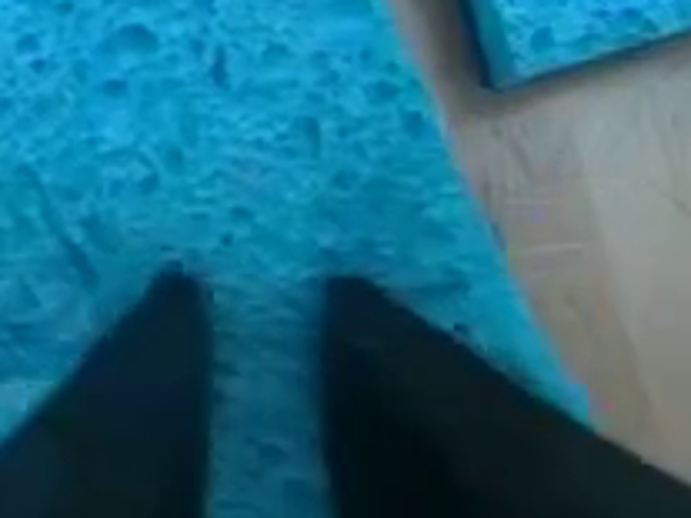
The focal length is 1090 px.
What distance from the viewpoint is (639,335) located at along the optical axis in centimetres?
10.5

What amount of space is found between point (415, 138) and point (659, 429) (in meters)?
0.035

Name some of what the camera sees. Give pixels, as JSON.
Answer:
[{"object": "blue sponge", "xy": [91, 132]}]

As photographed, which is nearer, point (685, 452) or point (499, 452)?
point (499, 452)

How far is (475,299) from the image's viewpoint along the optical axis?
0.099 metres

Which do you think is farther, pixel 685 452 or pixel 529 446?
pixel 685 452

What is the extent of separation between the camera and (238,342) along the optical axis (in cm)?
9.8

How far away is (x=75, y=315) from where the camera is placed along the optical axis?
0.315ft

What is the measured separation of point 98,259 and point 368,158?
0.084 feet

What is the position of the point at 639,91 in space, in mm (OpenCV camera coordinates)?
(26, -15, 103)

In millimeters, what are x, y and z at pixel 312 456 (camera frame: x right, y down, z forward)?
(-3, 17, 100)

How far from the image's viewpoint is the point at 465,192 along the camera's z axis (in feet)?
0.322

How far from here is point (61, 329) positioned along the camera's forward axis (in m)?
0.096

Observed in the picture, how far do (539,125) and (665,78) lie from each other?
12 millimetres

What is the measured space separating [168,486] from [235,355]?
3.1 centimetres

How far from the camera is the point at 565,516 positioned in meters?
0.066

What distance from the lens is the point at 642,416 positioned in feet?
0.348
